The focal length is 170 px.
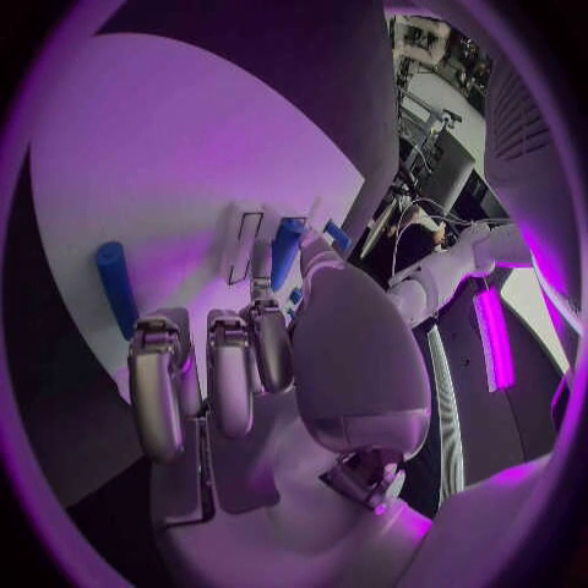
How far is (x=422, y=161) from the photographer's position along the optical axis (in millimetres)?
890

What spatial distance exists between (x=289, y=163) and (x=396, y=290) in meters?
0.307

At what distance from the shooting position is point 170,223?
7.6cm

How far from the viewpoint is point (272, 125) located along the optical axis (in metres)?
0.088

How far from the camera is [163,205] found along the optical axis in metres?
0.067

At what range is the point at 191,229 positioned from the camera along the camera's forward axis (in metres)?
0.090

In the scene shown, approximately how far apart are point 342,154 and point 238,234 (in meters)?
0.157

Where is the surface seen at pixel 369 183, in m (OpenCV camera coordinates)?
(0.177, -0.197, 0.314)

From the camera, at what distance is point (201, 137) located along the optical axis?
63 millimetres

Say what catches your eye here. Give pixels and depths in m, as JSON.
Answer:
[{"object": "blue cylinder", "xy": [284, 251], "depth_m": 0.144}]

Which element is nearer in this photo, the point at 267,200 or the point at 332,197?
the point at 267,200

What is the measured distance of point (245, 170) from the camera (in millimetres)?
96

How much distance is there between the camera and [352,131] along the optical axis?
0.156 meters

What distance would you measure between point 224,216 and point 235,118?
2.07 inches

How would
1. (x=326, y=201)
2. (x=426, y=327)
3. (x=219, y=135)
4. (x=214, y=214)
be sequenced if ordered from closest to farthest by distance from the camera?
1. (x=219, y=135)
2. (x=214, y=214)
3. (x=326, y=201)
4. (x=426, y=327)

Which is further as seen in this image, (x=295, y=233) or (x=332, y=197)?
(x=332, y=197)

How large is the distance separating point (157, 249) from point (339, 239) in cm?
22.0

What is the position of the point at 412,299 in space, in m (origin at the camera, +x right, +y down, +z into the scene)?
(0.256, 0.012, 0.290)
